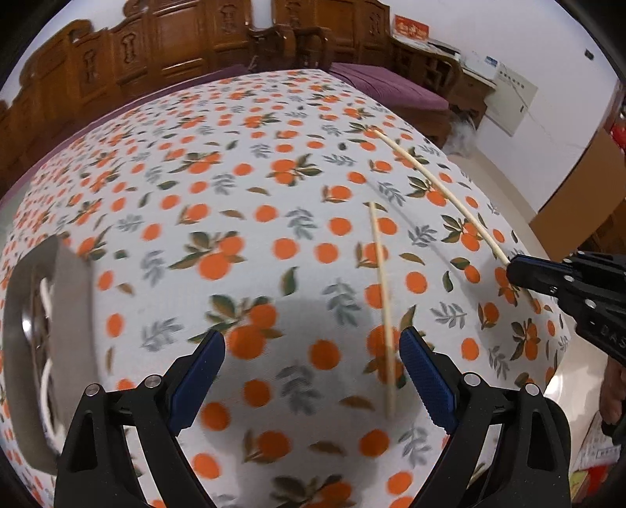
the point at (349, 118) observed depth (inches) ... 13.1
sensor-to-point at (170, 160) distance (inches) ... 9.9
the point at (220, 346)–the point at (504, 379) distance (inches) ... 9.2
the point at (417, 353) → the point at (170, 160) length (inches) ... 13.1
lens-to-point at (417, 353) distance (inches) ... 3.7
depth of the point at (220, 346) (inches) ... 4.3
